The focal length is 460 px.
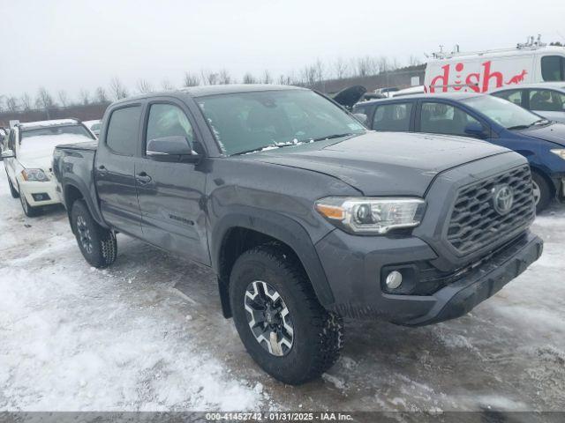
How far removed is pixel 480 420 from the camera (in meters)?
2.55

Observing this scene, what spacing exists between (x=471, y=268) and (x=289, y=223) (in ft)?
3.47

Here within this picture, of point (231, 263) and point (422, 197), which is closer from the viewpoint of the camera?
point (422, 197)

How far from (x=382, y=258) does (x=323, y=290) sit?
14.8 inches

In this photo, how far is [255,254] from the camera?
2.86m

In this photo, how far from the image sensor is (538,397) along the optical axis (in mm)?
2680

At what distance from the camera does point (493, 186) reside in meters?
2.69

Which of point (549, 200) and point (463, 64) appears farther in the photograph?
point (463, 64)

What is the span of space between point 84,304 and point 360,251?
10.7ft

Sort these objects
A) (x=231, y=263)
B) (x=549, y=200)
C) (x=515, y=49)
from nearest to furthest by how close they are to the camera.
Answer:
(x=231, y=263) < (x=549, y=200) < (x=515, y=49)

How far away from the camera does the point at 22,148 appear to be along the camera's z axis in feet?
29.7

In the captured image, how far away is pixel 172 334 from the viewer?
3.77m

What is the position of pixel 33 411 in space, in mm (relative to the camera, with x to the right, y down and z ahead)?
(-1585, 1281, 2945)

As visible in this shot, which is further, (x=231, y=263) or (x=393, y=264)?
(x=231, y=263)

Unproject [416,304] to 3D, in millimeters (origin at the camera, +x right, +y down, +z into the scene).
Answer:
(682, 475, 2355)

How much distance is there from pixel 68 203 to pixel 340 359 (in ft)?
13.3

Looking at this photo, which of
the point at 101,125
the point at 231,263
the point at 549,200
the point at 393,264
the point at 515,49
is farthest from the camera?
the point at 515,49

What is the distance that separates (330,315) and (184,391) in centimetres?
113

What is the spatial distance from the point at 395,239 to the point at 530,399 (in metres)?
1.32

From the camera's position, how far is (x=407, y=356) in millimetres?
3201

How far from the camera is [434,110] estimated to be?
671 cm

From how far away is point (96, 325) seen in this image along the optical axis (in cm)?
403

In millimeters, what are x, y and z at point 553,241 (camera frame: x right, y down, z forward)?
(2949, 332, 5031)
